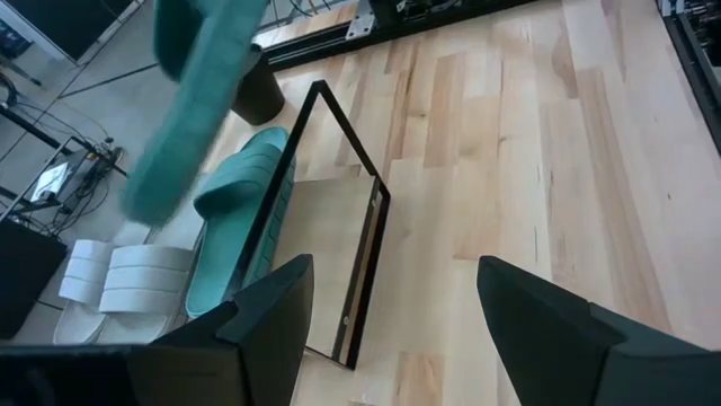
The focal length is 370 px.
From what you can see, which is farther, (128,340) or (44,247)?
(44,247)

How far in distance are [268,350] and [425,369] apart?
0.284 meters

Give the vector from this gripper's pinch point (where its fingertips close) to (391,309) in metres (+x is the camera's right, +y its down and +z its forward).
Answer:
(0.017, 0.083, 0.251)

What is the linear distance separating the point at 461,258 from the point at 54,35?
5.694m

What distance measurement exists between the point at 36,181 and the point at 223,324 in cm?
380.9

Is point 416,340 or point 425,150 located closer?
point 416,340

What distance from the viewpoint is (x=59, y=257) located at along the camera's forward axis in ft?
7.576

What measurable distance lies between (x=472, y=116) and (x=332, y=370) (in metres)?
0.338

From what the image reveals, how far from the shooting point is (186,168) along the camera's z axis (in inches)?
8.03

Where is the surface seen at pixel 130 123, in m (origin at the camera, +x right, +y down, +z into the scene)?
(-2.013, -0.715, 3.118)

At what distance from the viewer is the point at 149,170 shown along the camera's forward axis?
0.199 metres

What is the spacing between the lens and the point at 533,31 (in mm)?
506

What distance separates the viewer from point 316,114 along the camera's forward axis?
604 mm

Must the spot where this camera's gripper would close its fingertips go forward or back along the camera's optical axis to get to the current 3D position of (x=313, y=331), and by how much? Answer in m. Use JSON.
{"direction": "forward", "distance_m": 0.219}

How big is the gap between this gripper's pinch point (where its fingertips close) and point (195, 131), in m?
0.151

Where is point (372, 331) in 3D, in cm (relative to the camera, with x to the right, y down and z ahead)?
(0.8, 12.2, 35.7)

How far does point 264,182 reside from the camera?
40.5 centimetres

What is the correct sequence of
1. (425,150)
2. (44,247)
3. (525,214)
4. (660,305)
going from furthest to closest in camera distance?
(44,247)
(425,150)
(525,214)
(660,305)

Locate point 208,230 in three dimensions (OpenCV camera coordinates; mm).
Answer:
(-182, 28, 429)

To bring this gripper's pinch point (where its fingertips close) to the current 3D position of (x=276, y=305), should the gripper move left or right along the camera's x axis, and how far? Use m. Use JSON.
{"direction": "left", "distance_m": 0.028}

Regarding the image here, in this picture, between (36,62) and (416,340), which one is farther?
(36,62)

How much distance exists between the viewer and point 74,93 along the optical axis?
164.27 inches

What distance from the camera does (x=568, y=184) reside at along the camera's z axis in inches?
14.21

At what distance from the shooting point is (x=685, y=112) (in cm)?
35.4

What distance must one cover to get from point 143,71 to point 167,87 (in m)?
0.736

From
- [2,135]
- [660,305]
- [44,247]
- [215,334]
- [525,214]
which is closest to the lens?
[215,334]

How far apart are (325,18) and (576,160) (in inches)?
23.77
